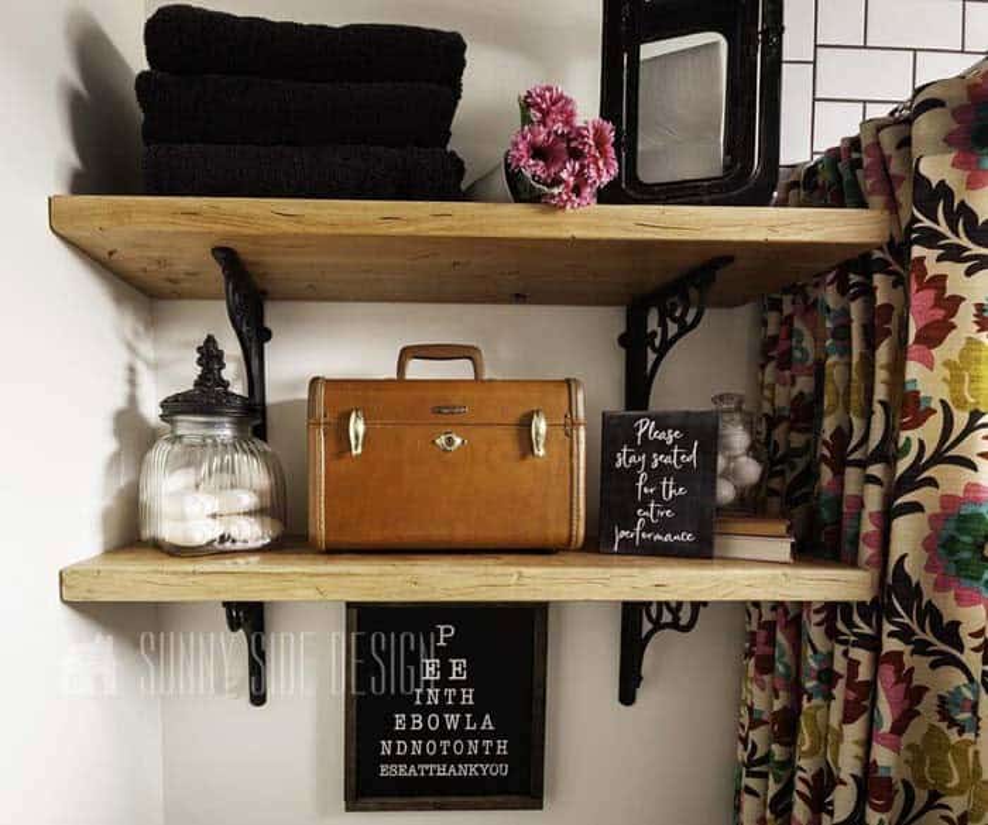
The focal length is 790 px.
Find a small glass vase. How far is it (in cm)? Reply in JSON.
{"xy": [738, 457], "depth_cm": 101.5}
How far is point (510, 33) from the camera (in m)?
1.15
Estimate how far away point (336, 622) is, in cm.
117.7
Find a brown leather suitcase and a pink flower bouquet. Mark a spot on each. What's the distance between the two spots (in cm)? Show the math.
Brown leather suitcase: at (445, 460), depth ≈ 92.8 cm
Pink flower bouquet: at (559, 151), depth ≈ 86.0 cm
Gap across the image ≈ 36.4 cm
Depth gap = 92.8 - 86.0 = 6.8 cm
Total distance = √(gap across the image² + depth gap²) = √(36.4² + 6.8²) = 37.0 cm
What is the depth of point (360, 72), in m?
0.94
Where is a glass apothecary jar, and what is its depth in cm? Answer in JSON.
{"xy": [211, 471], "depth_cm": 93.6}
